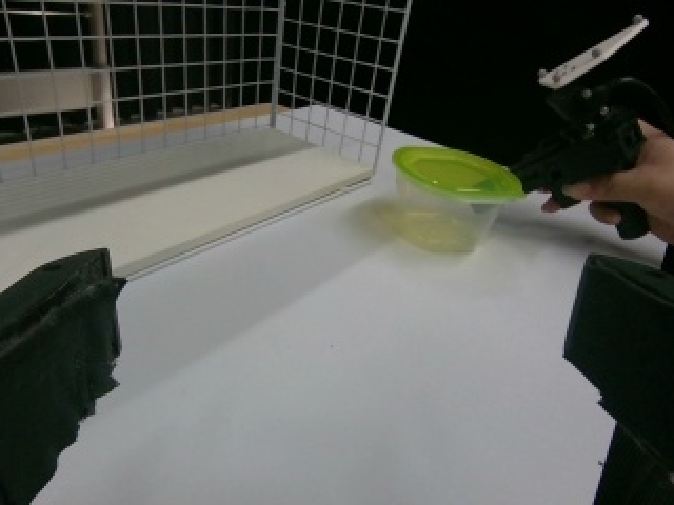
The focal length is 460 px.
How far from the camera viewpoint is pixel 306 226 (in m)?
0.389

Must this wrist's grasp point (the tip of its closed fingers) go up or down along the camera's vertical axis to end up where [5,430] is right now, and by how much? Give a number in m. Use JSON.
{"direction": "down", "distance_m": 0.017}

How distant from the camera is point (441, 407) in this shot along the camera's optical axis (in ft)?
0.801

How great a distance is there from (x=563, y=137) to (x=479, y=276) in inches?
5.85

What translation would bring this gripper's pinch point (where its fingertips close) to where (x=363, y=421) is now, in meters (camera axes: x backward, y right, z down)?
(-0.113, 0.012, 0.077)

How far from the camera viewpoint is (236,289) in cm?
29.9

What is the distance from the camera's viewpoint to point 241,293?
0.975 feet

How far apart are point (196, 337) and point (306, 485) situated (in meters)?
0.104

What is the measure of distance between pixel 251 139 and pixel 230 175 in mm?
104

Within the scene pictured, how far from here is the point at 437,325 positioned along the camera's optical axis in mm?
305

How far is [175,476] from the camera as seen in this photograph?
0.604 feet

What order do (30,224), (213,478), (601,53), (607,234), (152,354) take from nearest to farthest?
(213,478)
(152,354)
(30,224)
(601,53)
(607,234)

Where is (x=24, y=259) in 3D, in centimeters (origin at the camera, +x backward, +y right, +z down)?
(-25.9, -19.0, 0.4)

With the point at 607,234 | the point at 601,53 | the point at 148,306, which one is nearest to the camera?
the point at 148,306

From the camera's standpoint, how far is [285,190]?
410mm

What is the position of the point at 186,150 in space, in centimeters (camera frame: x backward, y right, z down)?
(-45.2, -15.3, -10.4)

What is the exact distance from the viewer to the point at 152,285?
0.288 metres

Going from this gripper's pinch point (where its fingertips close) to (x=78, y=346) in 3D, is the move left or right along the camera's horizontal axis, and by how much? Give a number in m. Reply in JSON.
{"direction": "left", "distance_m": 0.044}

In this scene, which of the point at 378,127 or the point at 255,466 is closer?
the point at 255,466

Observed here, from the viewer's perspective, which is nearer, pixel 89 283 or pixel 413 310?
pixel 89 283

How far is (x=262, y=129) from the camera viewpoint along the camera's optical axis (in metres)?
0.544

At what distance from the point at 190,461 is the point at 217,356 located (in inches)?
2.51

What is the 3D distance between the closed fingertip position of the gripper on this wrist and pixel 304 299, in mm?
193

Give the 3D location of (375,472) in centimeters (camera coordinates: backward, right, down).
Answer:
(-20.5, 1.7, 9.8)

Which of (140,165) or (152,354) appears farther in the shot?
(140,165)

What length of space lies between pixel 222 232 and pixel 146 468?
0.188 m

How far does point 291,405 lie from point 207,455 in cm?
4.8
